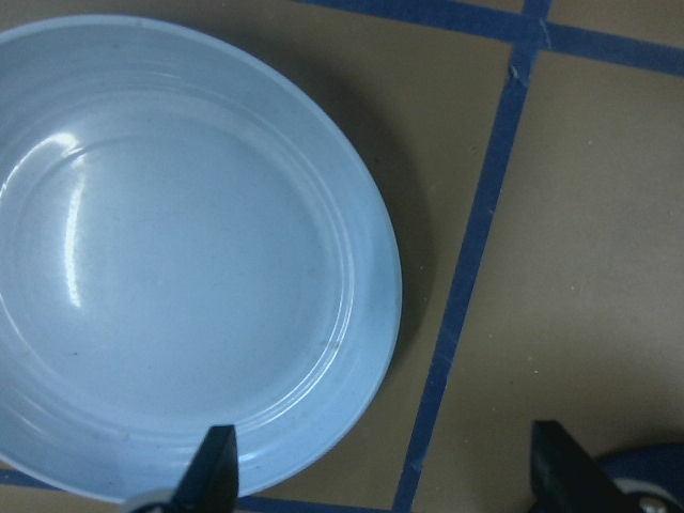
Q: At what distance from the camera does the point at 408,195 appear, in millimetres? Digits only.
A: 204
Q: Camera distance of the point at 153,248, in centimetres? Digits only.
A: 20.4
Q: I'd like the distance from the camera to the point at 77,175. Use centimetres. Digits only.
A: 19.4
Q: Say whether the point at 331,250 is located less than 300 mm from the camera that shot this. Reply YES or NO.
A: YES
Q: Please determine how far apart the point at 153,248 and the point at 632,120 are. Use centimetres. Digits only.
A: 19.9
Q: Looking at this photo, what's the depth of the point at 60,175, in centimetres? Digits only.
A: 19.3
